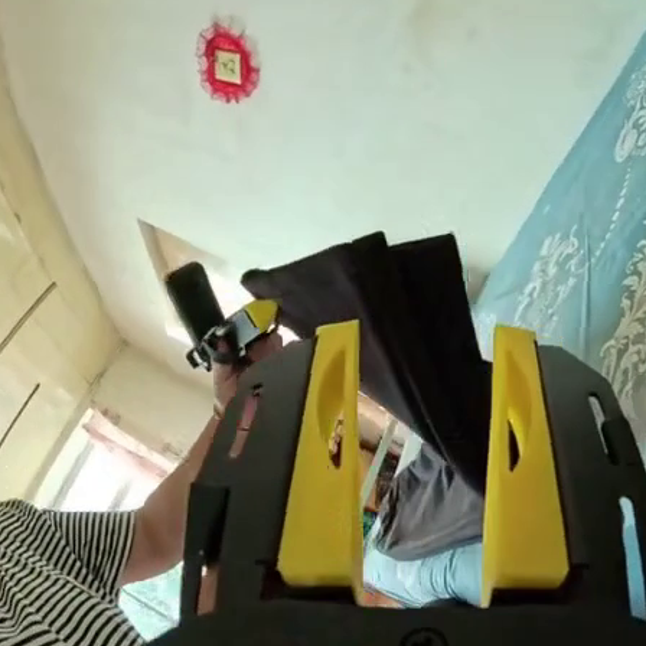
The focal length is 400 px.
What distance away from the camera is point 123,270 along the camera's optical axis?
11.342ft

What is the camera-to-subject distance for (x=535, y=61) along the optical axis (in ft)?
3.032

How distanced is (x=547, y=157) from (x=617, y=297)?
2.930 ft

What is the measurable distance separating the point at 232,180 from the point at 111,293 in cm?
272.7

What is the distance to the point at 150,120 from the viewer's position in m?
1.903

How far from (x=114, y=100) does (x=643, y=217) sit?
2406 mm

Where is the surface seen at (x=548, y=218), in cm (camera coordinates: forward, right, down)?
(99.8, 62.2, -30.7)

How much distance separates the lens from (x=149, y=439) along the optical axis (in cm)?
436.4

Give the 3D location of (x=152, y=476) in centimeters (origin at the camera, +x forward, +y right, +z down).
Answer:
(407.5, -190.1, 158.6)

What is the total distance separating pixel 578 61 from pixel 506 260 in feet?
2.422

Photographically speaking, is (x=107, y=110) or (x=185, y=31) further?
(x=107, y=110)

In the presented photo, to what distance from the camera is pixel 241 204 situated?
2.060 meters

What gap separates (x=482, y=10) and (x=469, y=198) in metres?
0.671

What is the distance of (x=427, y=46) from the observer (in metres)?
1.064

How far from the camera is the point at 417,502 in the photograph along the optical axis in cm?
99.1

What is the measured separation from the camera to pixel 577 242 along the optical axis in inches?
28.19

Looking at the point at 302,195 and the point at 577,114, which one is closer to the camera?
the point at 577,114

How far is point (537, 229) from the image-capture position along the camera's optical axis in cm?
108.1

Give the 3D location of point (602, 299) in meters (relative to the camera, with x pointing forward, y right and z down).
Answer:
(0.507, 0.413, -0.040)

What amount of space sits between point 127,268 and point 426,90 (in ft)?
9.850

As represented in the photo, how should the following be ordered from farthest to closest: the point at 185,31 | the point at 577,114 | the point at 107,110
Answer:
the point at 107,110 → the point at 185,31 → the point at 577,114

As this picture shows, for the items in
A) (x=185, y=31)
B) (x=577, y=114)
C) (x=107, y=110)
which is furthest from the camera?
(x=107, y=110)

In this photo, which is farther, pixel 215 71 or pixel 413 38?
pixel 215 71
